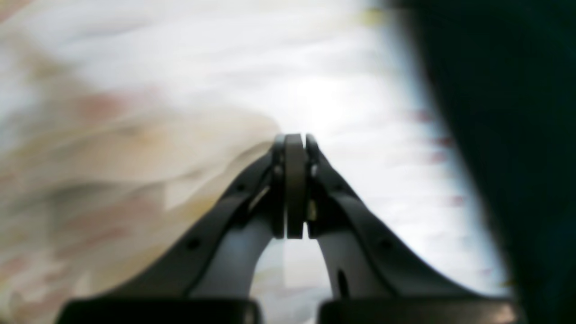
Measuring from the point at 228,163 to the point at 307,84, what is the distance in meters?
0.057

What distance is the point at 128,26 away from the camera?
110 mm

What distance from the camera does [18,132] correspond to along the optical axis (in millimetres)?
105

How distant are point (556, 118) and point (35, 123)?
28.0cm

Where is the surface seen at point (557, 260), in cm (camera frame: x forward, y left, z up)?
(15.4, -17.1, -6.2)

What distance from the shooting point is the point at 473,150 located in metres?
0.149

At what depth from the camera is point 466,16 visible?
14.4 centimetres

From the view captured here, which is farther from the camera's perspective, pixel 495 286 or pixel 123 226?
pixel 495 286

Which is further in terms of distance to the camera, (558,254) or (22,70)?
(558,254)

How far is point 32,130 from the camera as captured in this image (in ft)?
0.347

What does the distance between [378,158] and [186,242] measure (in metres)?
0.108

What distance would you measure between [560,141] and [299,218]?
6.94 inches

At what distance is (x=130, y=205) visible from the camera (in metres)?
0.116

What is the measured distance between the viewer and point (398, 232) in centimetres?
14.0

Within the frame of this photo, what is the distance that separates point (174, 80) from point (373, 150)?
0.108 metres

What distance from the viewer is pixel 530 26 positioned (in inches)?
5.73

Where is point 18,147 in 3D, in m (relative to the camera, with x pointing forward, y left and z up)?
(0.105, 0.121, 0.008)

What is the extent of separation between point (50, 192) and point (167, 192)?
0.163 feet

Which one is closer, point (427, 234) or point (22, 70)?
point (22, 70)

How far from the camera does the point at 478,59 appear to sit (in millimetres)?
147

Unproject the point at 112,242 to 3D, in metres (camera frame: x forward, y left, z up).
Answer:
(0.114, 0.085, -0.037)
